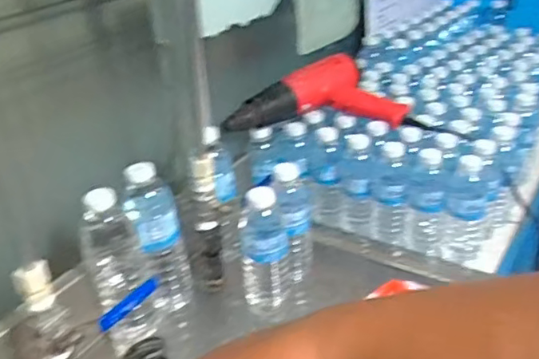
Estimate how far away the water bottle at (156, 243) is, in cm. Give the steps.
Edges: (135, 163), (183, 307)
Physical size ≈ 19.7 cm
Size in pixels = √((183 − 135)² + (307 − 163)²) = 152 px
Focal length ≈ 570 px
Distance = focal length × physical size / size in pixels = 570 × 19.7 / 152 = 73.9 cm
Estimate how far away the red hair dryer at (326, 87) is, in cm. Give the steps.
Edges: (227, 117), (409, 111)
Physical size ≈ 30.5 cm
Size in pixels = √((409 − 227)² + (117 − 111)²) = 182 px
Distance = focal length × physical size / size in pixels = 570 × 30.5 / 182 = 95.5 cm
